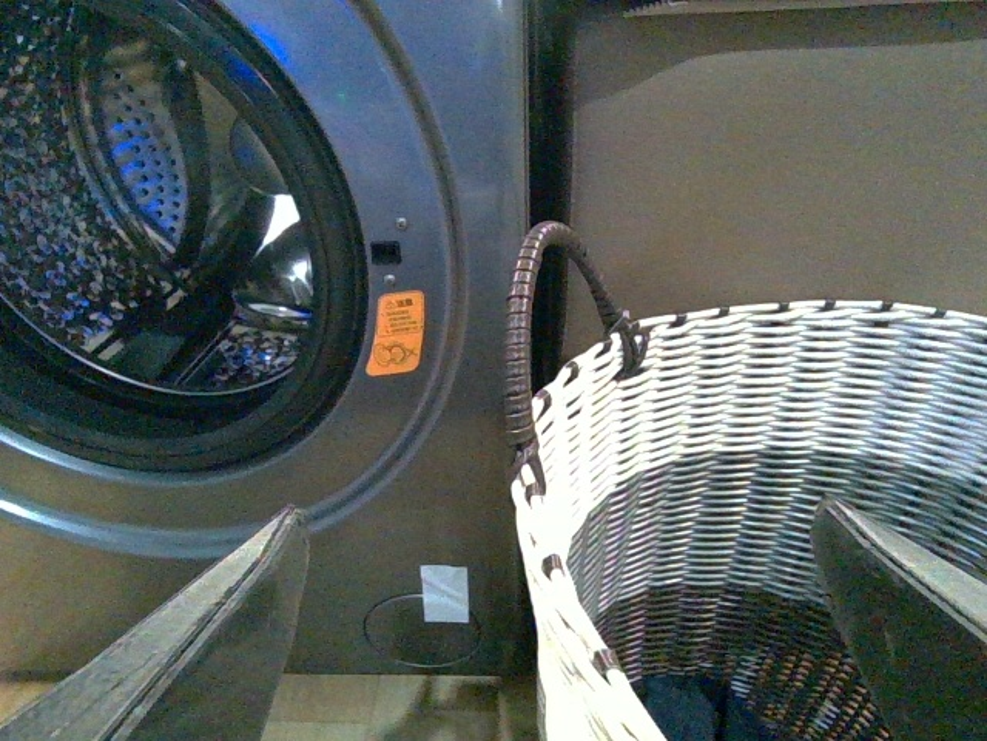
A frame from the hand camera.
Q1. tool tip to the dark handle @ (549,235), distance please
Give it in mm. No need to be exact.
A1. About 187 millimeters.

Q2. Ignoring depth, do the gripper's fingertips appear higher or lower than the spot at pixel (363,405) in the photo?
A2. Lower.

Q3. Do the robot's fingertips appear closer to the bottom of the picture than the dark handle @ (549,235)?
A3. Yes.

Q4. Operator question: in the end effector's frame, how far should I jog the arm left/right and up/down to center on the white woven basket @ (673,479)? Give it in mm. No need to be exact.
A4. Right by 123 millimeters; down by 221 millimeters.

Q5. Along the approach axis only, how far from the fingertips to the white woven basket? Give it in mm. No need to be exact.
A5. About 278 millimeters.

